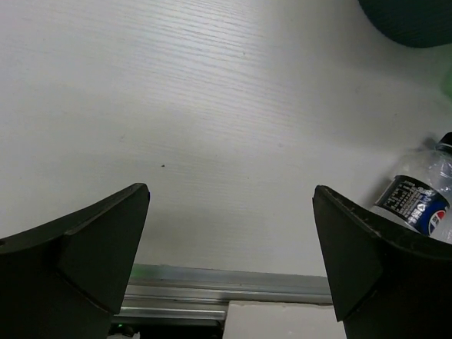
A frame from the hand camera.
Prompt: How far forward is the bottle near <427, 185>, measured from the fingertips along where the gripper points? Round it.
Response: 3 in

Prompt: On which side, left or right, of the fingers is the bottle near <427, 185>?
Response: right

